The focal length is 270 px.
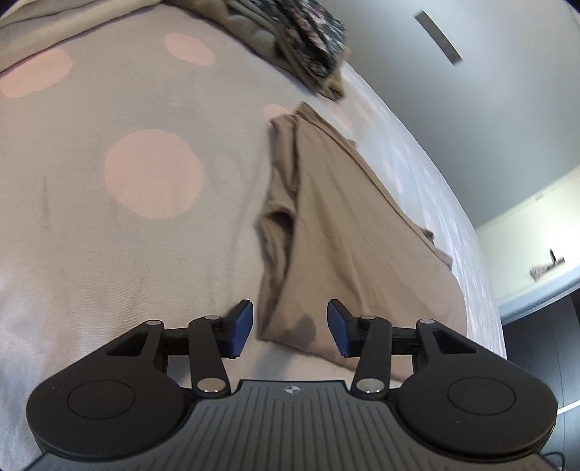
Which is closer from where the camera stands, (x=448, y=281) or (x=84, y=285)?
(x=84, y=285)

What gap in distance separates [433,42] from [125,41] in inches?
74.22

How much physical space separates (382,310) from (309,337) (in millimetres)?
105

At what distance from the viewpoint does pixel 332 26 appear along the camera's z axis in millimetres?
402

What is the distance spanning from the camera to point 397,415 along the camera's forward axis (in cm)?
4.9

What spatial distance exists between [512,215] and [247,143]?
2.705 metres

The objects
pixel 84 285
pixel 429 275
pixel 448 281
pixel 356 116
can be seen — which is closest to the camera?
pixel 84 285

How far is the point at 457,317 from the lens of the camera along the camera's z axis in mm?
373

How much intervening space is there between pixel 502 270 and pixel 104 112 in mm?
2559

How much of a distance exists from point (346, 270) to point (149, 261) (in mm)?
162

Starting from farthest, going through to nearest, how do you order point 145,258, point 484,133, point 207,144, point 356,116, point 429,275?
point 484,133 > point 356,116 > point 429,275 > point 207,144 > point 145,258

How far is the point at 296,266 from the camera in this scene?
19.4 cm

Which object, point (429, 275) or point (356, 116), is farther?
point (356, 116)

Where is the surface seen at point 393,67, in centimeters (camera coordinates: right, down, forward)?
(67.6, -116.2, 142.3)

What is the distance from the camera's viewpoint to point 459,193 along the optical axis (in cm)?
197.3

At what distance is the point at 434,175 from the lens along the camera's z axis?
0.950m

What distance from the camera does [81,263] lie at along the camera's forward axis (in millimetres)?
103

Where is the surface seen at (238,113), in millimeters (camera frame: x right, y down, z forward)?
(-51, -124, 237)

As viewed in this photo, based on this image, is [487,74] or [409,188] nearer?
[409,188]

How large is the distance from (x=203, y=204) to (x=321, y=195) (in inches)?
4.63

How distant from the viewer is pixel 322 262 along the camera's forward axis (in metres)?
0.221

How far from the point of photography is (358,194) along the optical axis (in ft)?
1.034

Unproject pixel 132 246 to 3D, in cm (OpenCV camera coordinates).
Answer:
(-8.5, 0.2, 12.6)
